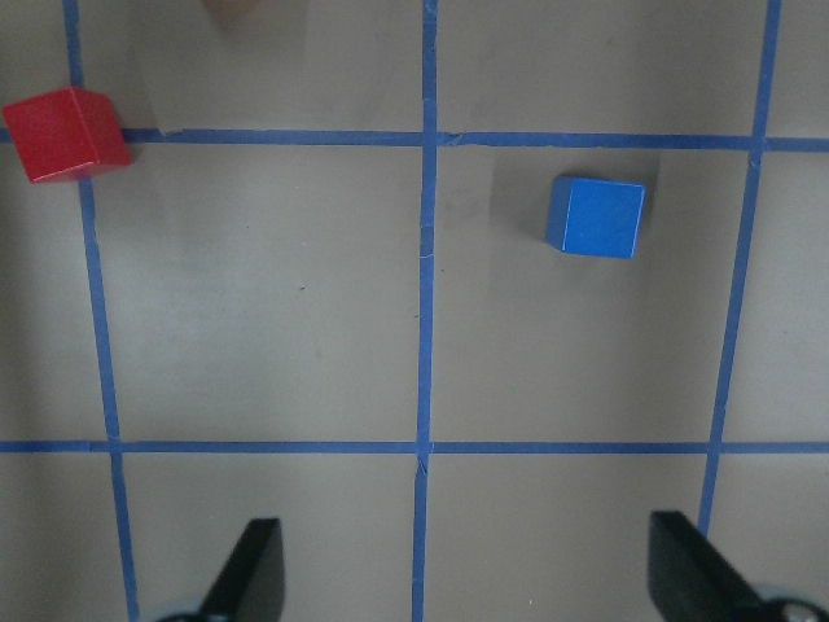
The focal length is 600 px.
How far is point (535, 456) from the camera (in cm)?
49.3
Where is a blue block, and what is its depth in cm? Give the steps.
Pixel: (593, 213)
Endpoints: (549, 212), (639, 222)
Apparent size = sqrt((639 - 549)**2 + (222 - 212)**2) = 91 px
Real size ~ 6.3 cm
Distance from the camera = focal length * real size / apparent size = 600 * 6.3 / 91 = 41.5 cm
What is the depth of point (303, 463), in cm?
48.9
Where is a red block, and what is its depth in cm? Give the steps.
Pixel: (65, 130)
Endpoints: (17, 151), (116, 119)
Apparent size = sqrt((116 - 17)**2 + (151 - 119)**2) = 104 px
Real size ~ 6.4 cm
Distance from the camera = focal length * real size / apparent size = 600 * 6.4 / 104 = 36.9 cm
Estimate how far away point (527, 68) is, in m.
0.422
